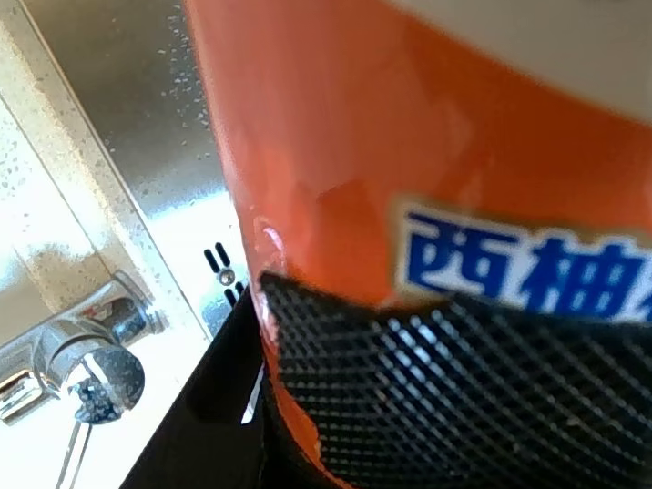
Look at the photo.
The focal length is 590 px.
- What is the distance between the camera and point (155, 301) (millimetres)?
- It's roughly 387mm from the lens.
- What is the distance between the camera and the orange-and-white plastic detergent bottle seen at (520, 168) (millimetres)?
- It's roughly 43mm from the lens.
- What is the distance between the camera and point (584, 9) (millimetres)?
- It's roughly 38mm from the lens.
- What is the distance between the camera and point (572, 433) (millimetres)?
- It's roughly 57mm from the lens.
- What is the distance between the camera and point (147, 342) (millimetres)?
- It's roughly 404mm from the lens.
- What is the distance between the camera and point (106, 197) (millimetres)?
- It's roughly 355mm from the lens.
